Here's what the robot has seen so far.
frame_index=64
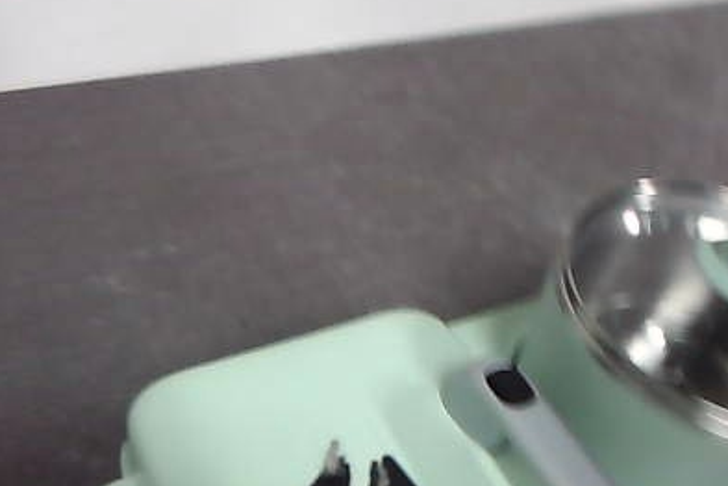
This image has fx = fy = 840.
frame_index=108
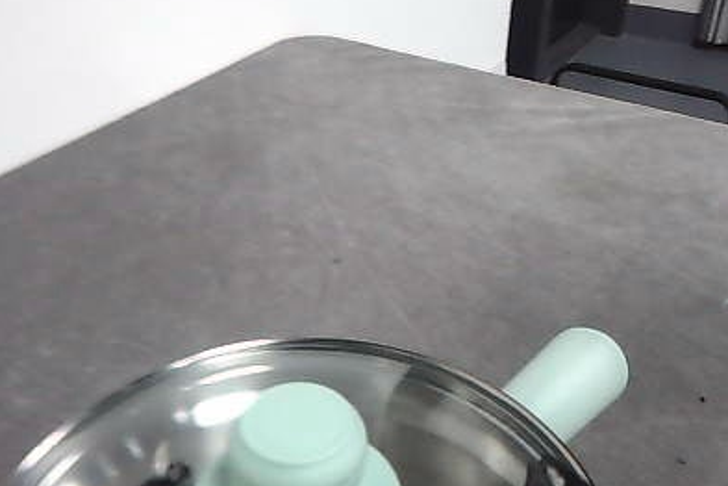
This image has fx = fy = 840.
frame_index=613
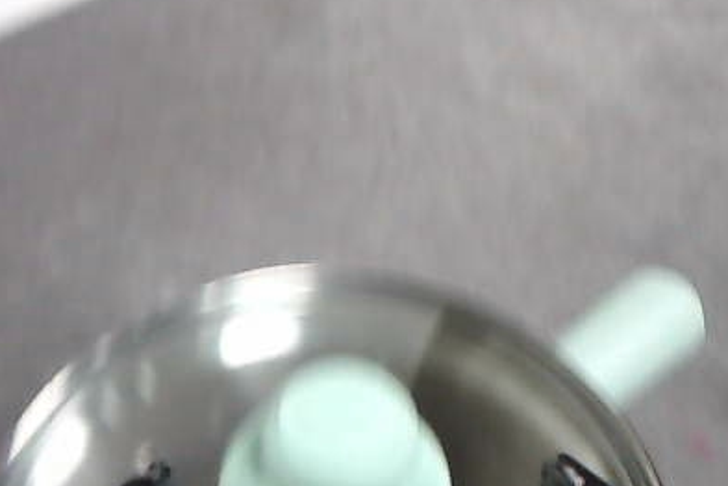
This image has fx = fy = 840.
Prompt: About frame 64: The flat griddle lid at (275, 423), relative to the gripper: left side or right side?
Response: Left

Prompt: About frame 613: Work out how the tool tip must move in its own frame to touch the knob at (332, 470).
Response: Left by 0.6 centimetres, down by 1.7 centimetres and forward by 2.2 centimetres

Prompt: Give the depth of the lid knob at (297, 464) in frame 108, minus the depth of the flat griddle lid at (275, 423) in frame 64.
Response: -18.4 centimetres

